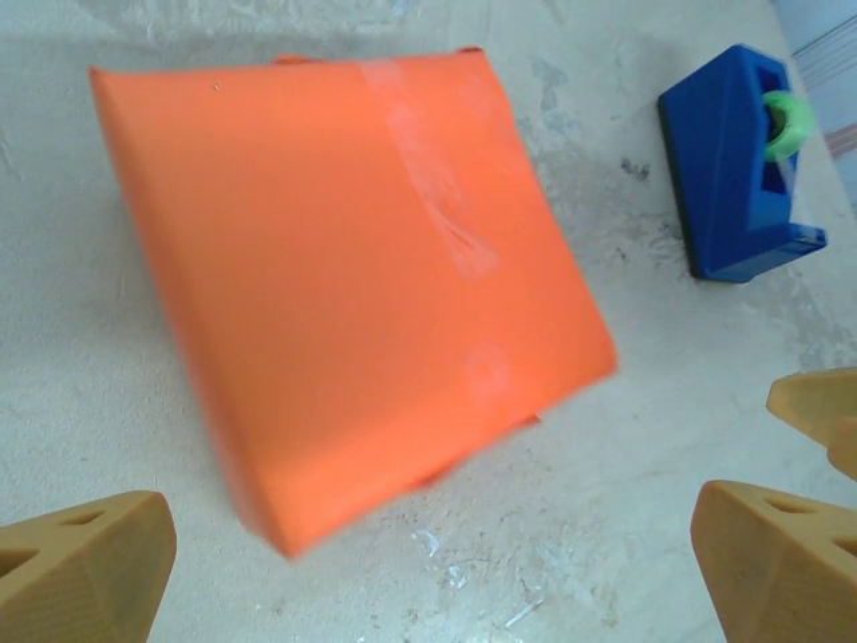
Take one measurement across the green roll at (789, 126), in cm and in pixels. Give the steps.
Real size ~ 4.2 cm
Opposite edges: (787, 92), (791, 155)
Size in the image = sqrt((791 - 787)**2 + (155 - 92)**2) = 63 px
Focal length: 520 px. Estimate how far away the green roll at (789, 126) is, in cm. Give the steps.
Distance = focal length * real size / size in the image = 520 * 4.2 / 63 = 34.7 cm
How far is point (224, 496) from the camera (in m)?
0.204
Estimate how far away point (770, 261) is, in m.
0.357
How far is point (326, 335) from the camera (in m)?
0.162
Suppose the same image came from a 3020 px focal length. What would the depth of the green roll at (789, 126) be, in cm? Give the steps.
Distance = focal length * real size / size in the image = 3020 * 4.2 / 63 = 201.3 cm
